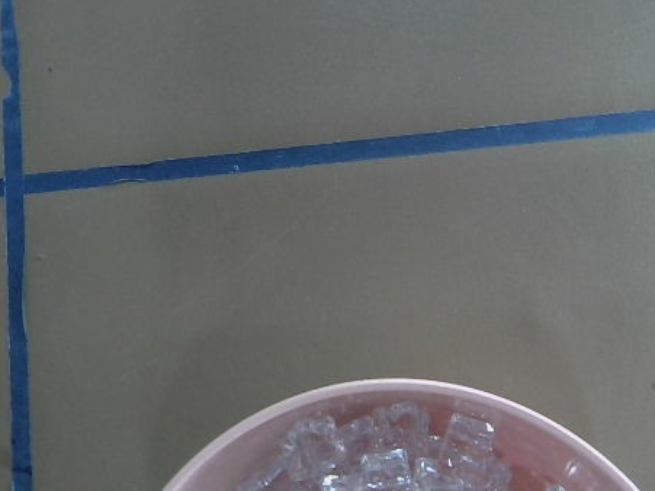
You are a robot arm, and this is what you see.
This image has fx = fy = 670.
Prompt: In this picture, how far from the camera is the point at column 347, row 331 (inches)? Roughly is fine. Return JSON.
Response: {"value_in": 13}

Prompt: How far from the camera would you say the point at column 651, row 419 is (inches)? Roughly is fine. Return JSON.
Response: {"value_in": 12}

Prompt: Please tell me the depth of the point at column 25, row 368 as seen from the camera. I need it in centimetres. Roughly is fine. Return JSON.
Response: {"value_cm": 34}

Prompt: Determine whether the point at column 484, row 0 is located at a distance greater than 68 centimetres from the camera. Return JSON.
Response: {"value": false}

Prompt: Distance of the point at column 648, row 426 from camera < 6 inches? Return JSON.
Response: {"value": false}

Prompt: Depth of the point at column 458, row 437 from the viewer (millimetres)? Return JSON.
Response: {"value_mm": 264}

